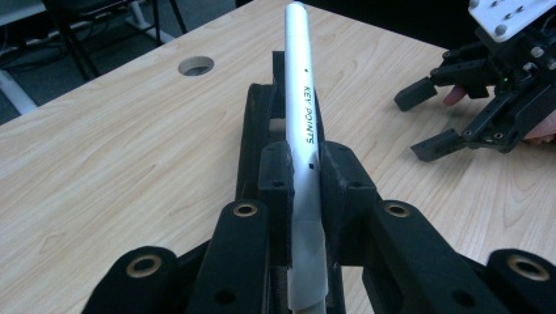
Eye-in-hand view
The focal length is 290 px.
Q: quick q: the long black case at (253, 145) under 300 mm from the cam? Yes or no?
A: yes
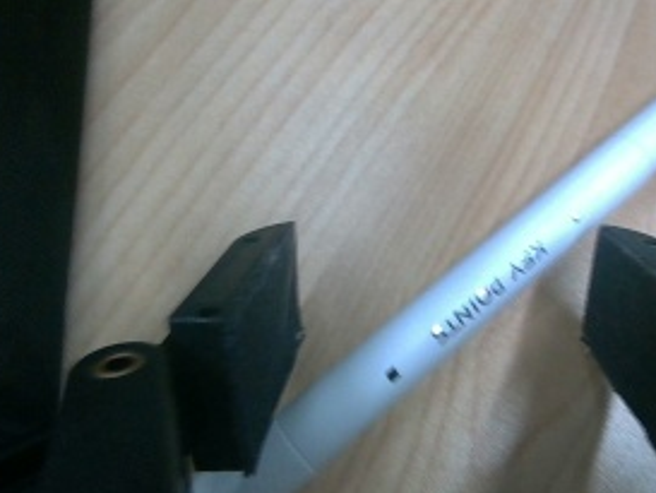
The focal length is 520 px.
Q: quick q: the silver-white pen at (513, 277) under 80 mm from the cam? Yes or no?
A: no
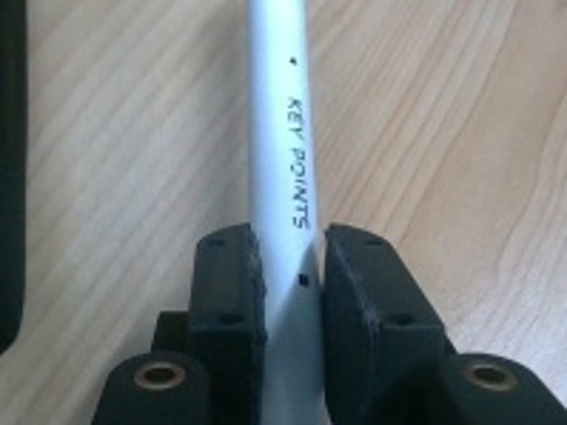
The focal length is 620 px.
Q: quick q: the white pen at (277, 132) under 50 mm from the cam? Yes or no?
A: no
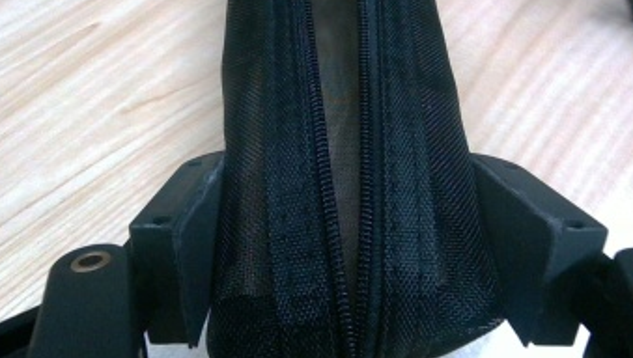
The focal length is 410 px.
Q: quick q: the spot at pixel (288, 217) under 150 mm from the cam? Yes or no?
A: yes
